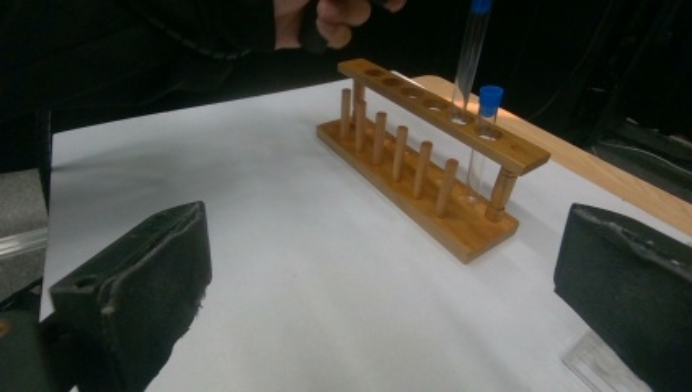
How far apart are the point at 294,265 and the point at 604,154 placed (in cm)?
183.5

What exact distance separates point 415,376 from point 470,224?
0.457ft

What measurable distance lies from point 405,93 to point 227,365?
280mm

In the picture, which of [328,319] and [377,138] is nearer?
[328,319]

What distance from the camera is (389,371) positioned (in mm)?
220

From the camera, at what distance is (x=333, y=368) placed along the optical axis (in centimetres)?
22.0

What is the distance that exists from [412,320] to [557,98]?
1457 mm

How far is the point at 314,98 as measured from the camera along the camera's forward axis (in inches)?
20.70

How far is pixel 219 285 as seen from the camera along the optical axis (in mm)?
266

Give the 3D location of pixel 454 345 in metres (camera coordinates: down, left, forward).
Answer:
(0.100, -0.072, 0.234)

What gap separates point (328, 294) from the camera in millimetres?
262

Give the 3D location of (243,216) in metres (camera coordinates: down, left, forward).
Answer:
(0.019, 0.093, 0.325)

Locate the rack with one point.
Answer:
(425, 164)

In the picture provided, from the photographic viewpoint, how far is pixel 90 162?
1.260 feet

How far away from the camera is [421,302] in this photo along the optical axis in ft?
0.852

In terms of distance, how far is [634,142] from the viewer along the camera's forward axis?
5.587 feet

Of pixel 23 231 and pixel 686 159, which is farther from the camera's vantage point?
pixel 686 159

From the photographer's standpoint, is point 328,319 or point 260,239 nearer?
point 328,319
